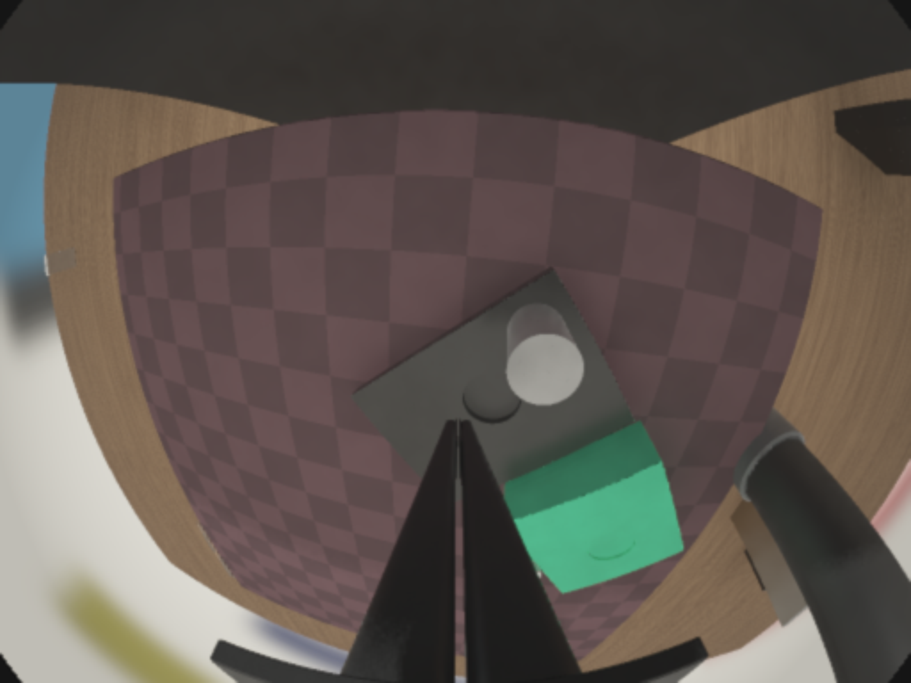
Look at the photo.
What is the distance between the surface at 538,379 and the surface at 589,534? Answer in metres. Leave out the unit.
0.160
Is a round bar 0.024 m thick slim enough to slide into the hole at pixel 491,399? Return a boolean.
true
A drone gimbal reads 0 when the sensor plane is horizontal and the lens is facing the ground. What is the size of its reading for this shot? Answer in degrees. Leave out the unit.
22
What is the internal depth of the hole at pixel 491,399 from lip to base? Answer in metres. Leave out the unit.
0.007
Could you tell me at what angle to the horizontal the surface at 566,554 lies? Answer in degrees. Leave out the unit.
0
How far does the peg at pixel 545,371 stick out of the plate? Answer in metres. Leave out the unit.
0.059
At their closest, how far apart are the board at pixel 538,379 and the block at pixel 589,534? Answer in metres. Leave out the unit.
0.006
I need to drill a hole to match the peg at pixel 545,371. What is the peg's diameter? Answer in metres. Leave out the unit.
0.038
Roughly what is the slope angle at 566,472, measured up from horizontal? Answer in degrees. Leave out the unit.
90
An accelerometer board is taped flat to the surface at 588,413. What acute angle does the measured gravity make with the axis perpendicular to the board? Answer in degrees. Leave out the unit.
0
